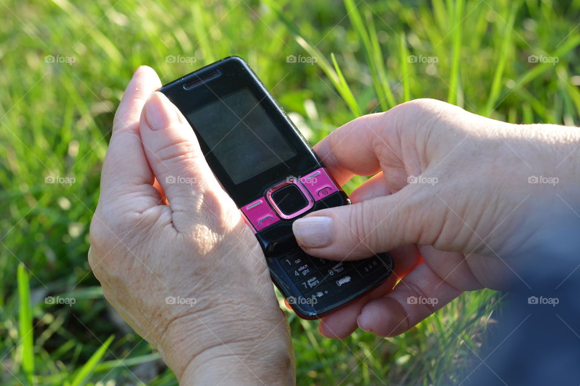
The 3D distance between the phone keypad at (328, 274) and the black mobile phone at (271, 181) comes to 0.06 m.
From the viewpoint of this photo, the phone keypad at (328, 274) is 0.38 m away.
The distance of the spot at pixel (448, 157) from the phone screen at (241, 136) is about 0.11 m.
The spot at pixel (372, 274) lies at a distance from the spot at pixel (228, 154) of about 0.09 m.
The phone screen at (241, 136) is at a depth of 0.41 m.
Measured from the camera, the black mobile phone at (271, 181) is 0.40 m away.
